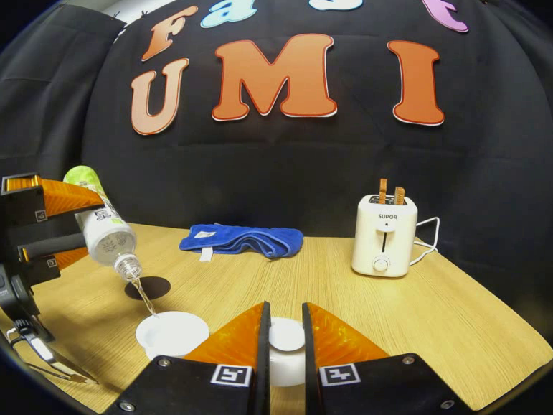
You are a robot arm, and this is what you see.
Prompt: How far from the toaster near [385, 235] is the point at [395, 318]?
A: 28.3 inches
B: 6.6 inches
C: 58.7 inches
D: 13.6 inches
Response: B

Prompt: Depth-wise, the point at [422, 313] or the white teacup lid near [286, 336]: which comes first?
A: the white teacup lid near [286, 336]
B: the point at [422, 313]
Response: A

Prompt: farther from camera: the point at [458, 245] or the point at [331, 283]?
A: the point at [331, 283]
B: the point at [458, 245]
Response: B

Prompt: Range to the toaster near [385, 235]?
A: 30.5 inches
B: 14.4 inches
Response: B

